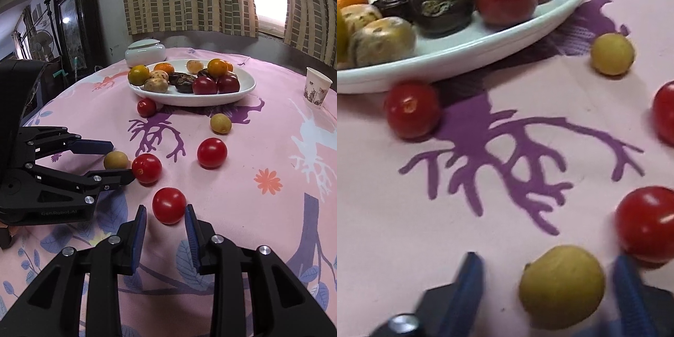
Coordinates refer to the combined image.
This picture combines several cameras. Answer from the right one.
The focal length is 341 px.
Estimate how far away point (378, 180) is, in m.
0.148
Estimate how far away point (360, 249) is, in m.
0.127
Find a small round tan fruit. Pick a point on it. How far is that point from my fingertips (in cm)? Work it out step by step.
Where the fingertips would meet: at (546, 261), depth ≈ 13.1 cm
Small round tan fruit: at (562, 286), depth ≈ 10.2 cm
Forward = object depth − fingertip depth = 10.2 − 13.1 = -2.9 cm
Right of the fingertips ≈ 0.5 cm
Down from the fingertips ≈ 0.1 cm
Total distance = √(forward² + right² + down²) = √((-2.9)² + 0.5² + 0.1²) = 2.9 cm
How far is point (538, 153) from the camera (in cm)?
15.7
